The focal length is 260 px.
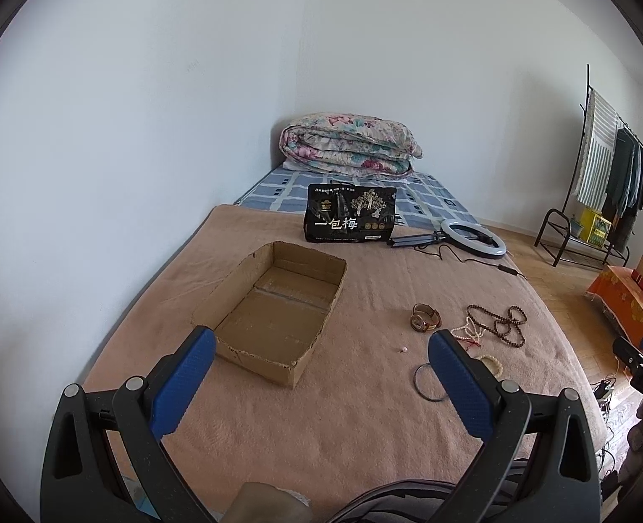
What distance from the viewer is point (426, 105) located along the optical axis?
1.43m

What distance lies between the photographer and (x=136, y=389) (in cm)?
6.1

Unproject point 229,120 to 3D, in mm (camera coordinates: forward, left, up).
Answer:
(715, 297, 455)

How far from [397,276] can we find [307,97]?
1.48m

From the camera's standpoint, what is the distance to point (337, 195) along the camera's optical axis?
0.62m

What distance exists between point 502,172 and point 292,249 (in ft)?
6.42

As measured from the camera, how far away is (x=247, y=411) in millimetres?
285

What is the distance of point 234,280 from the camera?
42.8 cm

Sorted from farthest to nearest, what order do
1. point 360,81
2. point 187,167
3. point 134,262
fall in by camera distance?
point 360,81 → point 187,167 → point 134,262

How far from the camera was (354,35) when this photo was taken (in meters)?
1.20

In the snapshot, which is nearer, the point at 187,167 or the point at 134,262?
the point at 134,262

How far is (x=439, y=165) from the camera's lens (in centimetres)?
165.3

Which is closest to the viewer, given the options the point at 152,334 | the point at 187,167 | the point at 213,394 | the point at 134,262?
the point at 213,394

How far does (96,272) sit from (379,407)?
19.23 inches

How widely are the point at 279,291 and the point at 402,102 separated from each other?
1606 millimetres

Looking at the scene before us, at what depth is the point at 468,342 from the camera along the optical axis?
0.41 meters

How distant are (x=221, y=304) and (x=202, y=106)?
1.687ft

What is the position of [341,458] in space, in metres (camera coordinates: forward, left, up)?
(0.243, -0.024, -0.235)

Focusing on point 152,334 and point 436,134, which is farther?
point 436,134

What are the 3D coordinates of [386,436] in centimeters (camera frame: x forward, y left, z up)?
(26.8, -8.3, -22.4)

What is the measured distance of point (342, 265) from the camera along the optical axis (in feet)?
1.60

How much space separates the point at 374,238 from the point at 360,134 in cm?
73.8

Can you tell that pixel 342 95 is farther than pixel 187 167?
Yes
